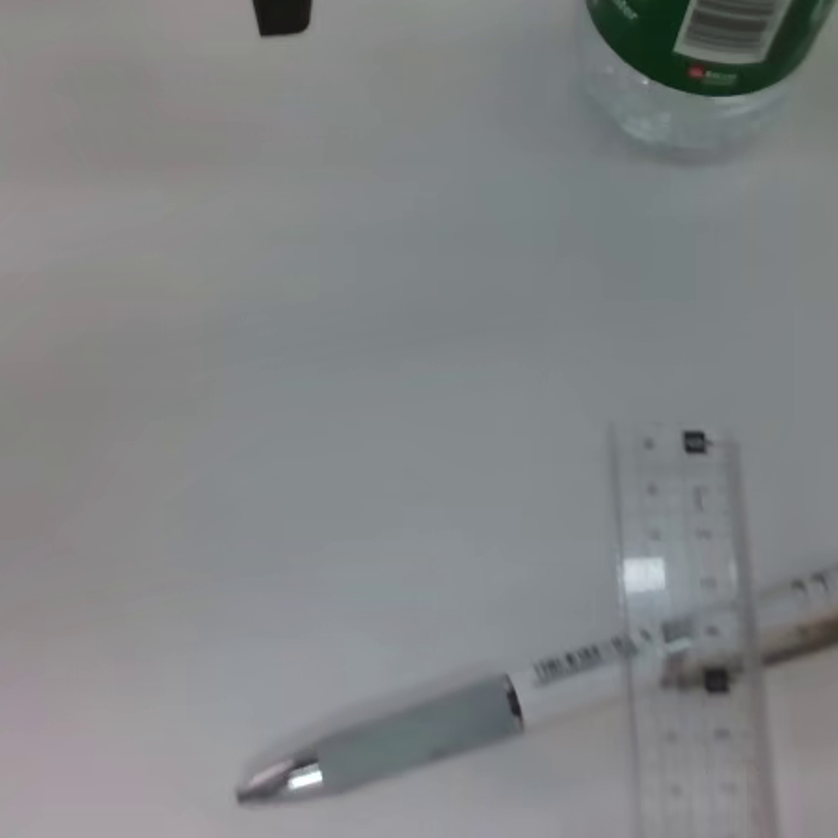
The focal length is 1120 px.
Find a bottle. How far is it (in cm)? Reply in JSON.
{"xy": [697, 32], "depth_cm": 24.9}
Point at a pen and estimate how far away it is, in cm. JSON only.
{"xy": [809, 613], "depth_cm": 24.3}
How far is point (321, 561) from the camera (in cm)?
23.9
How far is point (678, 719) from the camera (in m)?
0.23
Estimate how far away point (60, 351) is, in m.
0.25
